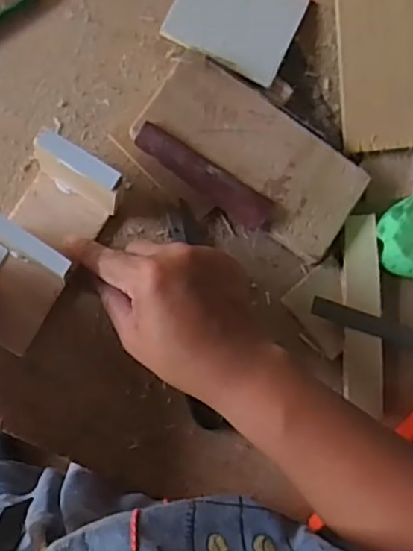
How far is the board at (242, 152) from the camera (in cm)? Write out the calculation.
Edges: (152, 95), (345, 220)
Physical size ≈ 15.2 cm
Size in pixels = √((345 - 152)² + (220 - 95)²) = 230 px
Focal length ≈ 600 px
Depth = focal length × physical size / size in pixels = 600 × 15.2 / 230 = 39.7 cm
